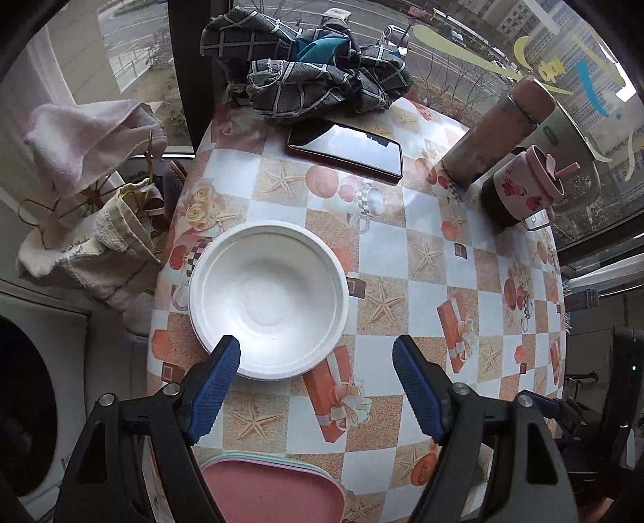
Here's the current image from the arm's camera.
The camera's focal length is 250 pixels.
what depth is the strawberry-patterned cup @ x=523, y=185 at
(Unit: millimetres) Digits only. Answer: 251
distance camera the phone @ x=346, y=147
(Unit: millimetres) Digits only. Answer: 281
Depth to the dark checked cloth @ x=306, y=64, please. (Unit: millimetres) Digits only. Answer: 210
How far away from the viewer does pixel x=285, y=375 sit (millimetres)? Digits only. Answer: 179
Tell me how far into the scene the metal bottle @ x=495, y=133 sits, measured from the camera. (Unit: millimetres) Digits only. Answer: 226
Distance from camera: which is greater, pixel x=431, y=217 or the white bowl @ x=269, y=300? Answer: pixel x=431, y=217
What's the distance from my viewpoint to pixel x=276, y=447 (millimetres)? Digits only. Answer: 188
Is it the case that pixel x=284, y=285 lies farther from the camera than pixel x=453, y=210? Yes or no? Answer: No
